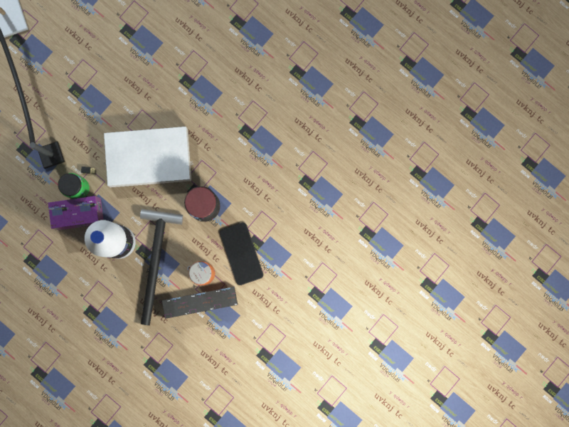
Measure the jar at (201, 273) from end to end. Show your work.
Actual span ~ 6.4 cm
Endpoints: (188, 273), (214, 273)
Span in the image = 214 - 188 = 26 px
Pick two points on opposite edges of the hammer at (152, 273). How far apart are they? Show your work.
Actual span ~ 29.6 cm
Endpoints: (145, 325), (162, 212)
Span in the image = sqrt((162 - 145)**2 + (325 - 212)**2) = 114 px
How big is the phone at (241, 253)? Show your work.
Actual span ~ 15.3 cm
Endpoints: (232, 225), (250, 281)
Span in the image = sqrt((250 - 232)**2 + (281 - 225)**2) = 59 px
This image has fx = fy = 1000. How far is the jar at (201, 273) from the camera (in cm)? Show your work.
Depth = focal length * actual span / span in the image = 1000 * 6.4 / 26 = 246.2 cm
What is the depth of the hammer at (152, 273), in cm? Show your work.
Depth = focal length * actual span / span in the image = 1000 * 29.6 / 114 = 259.6 cm
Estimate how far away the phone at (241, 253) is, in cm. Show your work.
Depth = focal length * actual span / span in the image = 1000 * 15.3 / 59 = 259.3 cm
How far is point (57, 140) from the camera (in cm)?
266.8
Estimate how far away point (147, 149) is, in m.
2.62
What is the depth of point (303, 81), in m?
2.68
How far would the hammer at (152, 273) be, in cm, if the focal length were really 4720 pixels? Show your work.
Depth = focal length * actual span / span in the image = 4720 * 29.6 / 114 = 1225.5 cm
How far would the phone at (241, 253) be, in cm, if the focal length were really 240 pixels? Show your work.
Depth = focal length * actual span / span in the image = 240 * 15.3 / 59 = 62.2 cm
